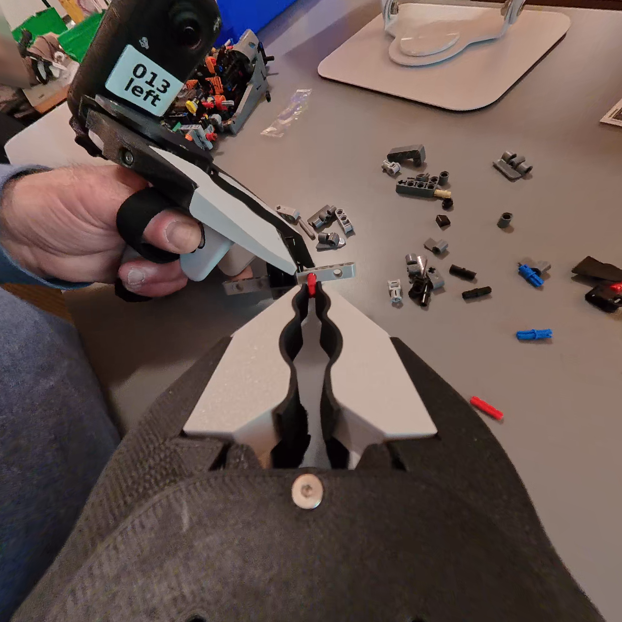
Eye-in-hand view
> How far apart, point to point, are the lone red pin located at column 486, row 408 and the grey bench located at column 454, row 350 in mm? A rough figure will do. Format: JSON
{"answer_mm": 35}
> Please identify which of the surface at column 385, row 162 and the light grey holed beam located at column 328, row 270 is nearest the camera. Format: JSON
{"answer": "light grey holed beam located at column 328, row 270"}
> camera to the surface at column 81, row 18 distance pls
In mm, please. A rough figure will do. Format: JSON
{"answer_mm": 1646}
> What's the camera depth reading for the surface at column 601, row 120 in mm? A rough figure will do. Format: JSON
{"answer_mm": 203}
> How far is the surface at column 81, row 18 to the light grey holed beam located at column 328, row 270 in mm? A rough figure will do. Format: JSON
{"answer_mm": 2767}
